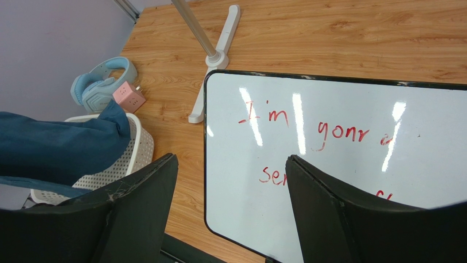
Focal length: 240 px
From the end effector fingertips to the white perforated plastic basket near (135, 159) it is 16.7 in.
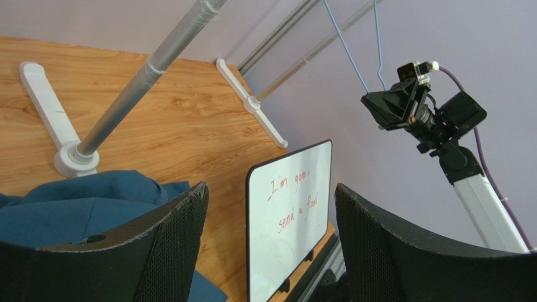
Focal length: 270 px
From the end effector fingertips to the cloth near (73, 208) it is 11.8 in.
